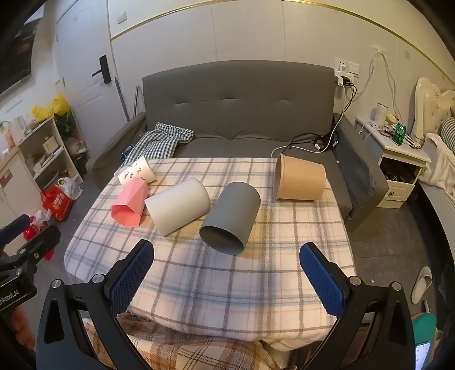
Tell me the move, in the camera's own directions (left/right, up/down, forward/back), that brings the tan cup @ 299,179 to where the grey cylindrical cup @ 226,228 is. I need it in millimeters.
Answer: Left: 126 mm, down: 69 mm and back: 64 mm
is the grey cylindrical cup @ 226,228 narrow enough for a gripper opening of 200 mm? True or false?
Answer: True
